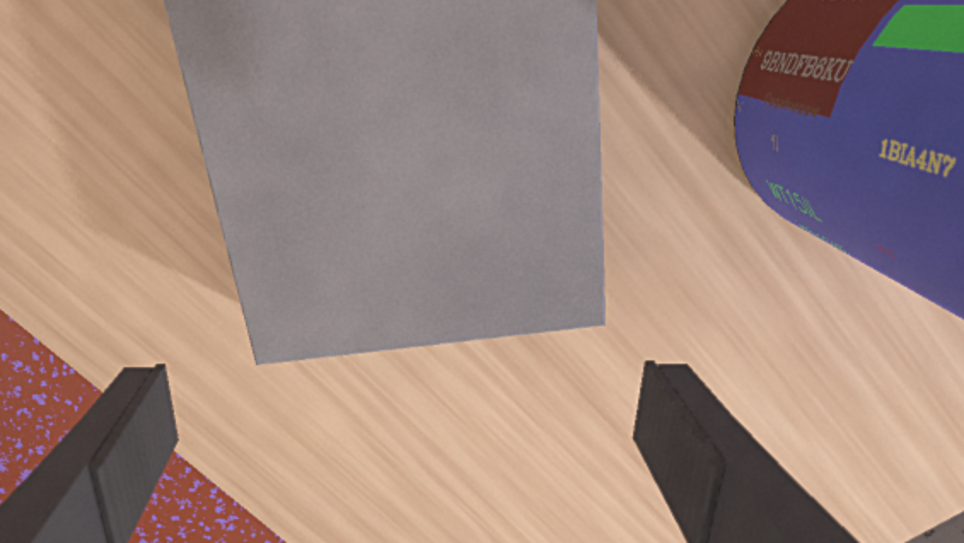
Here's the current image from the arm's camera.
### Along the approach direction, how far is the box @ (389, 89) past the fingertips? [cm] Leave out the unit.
4.5

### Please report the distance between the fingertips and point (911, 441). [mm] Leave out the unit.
184

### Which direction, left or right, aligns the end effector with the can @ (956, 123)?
right

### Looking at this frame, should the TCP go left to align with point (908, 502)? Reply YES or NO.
NO

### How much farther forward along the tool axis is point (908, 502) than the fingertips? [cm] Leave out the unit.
6.5

